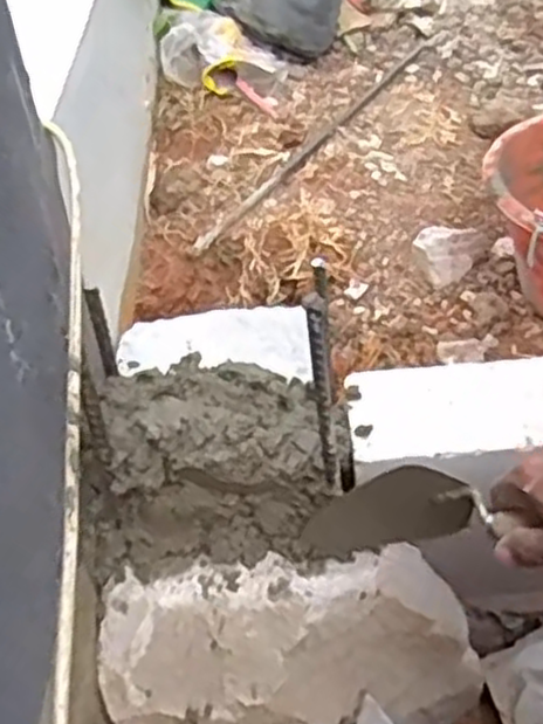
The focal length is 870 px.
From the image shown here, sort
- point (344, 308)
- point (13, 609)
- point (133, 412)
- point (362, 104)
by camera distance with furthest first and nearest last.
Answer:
point (362, 104)
point (344, 308)
point (133, 412)
point (13, 609)

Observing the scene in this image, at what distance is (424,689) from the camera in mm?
757

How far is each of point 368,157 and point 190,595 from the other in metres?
0.631

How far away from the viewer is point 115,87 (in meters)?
0.980

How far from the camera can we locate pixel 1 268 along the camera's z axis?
53.4cm

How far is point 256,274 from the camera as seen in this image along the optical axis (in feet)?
3.367

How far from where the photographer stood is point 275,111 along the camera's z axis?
123.7 centimetres

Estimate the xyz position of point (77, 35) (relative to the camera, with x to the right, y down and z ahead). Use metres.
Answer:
(-0.209, -0.351, 0.902)

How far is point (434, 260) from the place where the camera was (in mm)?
986

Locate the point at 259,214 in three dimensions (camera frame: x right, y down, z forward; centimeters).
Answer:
(-1.5, -18.2, 105.3)

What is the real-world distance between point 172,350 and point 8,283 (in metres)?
0.249

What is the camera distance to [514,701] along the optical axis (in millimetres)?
741

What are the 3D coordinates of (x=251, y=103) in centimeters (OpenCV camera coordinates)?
(-3.1, -38.5, 125.2)

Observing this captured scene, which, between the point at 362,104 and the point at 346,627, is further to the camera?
the point at 362,104

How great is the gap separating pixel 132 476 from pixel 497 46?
34.38 inches

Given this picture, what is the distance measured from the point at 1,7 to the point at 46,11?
0.423 m

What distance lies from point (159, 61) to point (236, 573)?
2.607ft

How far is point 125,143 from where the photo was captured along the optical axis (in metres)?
0.987

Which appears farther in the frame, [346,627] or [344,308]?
[344,308]

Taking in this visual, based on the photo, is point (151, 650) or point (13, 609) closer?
point (13, 609)

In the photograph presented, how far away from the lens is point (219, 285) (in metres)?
1.033

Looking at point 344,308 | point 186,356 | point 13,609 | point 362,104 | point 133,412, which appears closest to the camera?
point 13,609

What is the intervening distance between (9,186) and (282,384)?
280 mm
